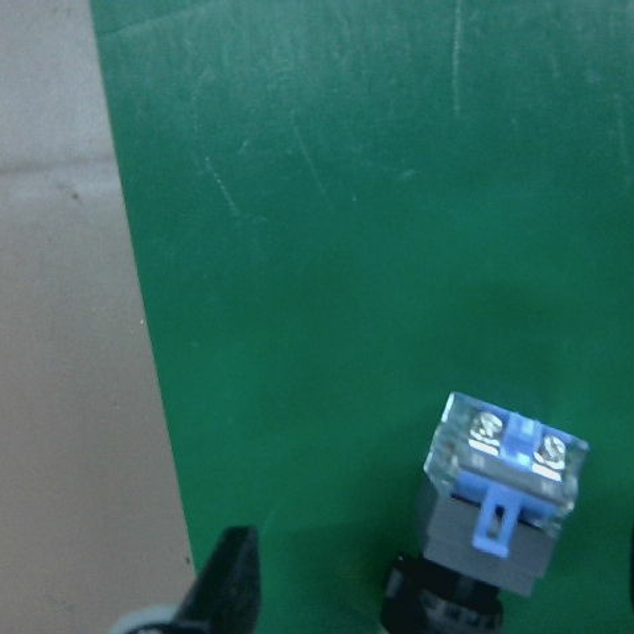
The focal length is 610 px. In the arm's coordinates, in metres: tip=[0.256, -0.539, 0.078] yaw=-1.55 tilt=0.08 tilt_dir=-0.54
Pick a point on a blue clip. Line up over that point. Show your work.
Blue clip: pixel (502, 497)
Spot straight below the gripper: (442, 542)
Gap right in the image ≈ 0.012 m
Gap up in the image ≈ 0.017 m
Image right, in the arm's axes = (cos(yaw), sin(yaw)) = (cos(-1.55), sin(-1.55)) = (0.021, -1.000)
Image up, in the arm's axes = (-sin(yaw), cos(yaw)) = (1.000, 0.021)
Move = gap right * image right + gap up * image up = 0.012 * (0.021, -1.000) + 0.017 * (1.000, 0.021) = (0.017, -0.012) m
New position = tip + move = (0.256, -0.539) + (0.017, -0.012) = (0.273, -0.551) m
Distance to move = sqrt(0.017^2 + (-0.012)^2) = 0.021 m
Already lined up (within 0.02 m)? 0.021 >= 0.02, so no
